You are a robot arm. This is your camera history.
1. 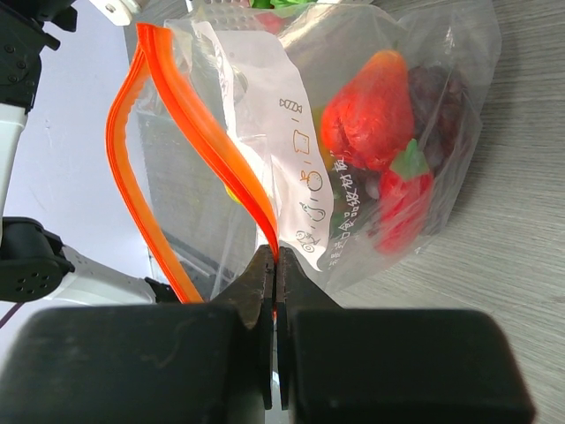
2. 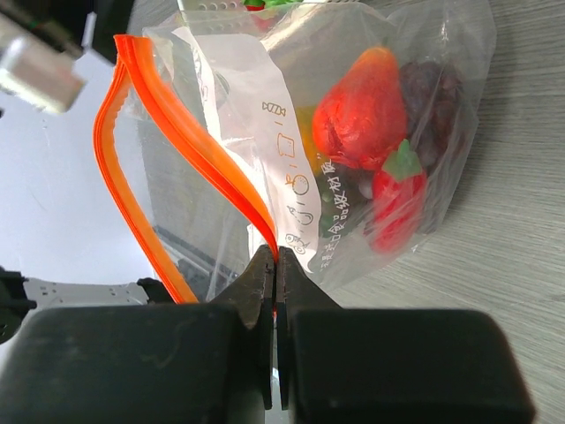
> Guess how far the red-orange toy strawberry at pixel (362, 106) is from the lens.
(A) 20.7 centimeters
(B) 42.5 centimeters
A
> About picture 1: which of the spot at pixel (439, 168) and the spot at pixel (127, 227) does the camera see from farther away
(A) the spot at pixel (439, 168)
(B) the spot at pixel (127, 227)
B
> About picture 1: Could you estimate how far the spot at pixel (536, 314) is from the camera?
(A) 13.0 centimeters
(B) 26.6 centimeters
B
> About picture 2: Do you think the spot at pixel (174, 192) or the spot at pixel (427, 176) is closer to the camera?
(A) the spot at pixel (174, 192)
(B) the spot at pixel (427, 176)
B
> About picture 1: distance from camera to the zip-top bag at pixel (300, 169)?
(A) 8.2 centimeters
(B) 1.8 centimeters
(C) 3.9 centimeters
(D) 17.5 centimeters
D
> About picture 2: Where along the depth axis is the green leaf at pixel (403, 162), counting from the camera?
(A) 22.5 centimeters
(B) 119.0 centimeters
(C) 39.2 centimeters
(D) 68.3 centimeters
A
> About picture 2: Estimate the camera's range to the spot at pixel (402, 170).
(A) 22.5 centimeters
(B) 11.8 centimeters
A
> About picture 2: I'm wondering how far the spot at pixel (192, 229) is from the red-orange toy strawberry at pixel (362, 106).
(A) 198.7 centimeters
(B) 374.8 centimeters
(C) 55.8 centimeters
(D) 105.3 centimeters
C
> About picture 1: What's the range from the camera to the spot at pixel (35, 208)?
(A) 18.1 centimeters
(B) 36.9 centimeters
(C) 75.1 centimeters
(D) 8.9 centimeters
C
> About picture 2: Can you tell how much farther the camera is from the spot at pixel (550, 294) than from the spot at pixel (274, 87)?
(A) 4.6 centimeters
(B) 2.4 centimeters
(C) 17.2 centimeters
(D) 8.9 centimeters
D
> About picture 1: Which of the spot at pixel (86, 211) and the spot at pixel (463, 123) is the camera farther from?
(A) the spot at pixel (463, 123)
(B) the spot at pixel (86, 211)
B
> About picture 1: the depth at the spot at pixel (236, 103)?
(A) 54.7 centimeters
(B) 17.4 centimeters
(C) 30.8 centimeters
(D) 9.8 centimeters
B
